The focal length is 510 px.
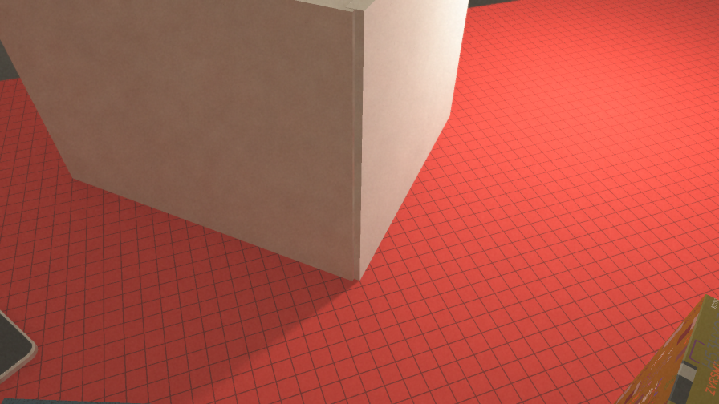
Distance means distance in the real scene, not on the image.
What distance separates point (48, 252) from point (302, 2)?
40.1 centimetres

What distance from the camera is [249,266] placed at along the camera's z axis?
52.5cm

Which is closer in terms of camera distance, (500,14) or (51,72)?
(51,72)

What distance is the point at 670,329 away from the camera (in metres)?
0.477

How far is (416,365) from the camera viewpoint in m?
0.449

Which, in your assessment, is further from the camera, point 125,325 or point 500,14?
point 500,14

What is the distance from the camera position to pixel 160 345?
460mm

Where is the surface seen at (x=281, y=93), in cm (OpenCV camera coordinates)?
(-5.9, -8.2, 38.6)

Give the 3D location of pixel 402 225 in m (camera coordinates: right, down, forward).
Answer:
(0.048, 0.026, 0.567)

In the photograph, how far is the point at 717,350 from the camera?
11.01 inches

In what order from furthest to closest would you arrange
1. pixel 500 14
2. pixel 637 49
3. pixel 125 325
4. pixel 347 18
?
pixel 500 14
pixel 637 49
pixel 125 325
pixel 347 18

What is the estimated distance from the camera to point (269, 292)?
502 mm

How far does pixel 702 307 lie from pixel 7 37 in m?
0.607

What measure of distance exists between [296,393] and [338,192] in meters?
0.173

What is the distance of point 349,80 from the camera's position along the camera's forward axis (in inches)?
13.85

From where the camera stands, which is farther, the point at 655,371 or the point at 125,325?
the point at 125,325

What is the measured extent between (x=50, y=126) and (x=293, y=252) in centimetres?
30.5

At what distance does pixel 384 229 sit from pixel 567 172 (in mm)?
255

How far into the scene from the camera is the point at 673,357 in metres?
0.300

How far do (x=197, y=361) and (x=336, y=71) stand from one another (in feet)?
0.923

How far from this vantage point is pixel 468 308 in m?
0.491

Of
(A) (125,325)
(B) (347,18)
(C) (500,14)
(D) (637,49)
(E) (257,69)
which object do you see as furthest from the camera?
(C) (500,14)

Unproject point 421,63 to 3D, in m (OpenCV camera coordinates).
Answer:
(0.059, -0.132, 0.486)
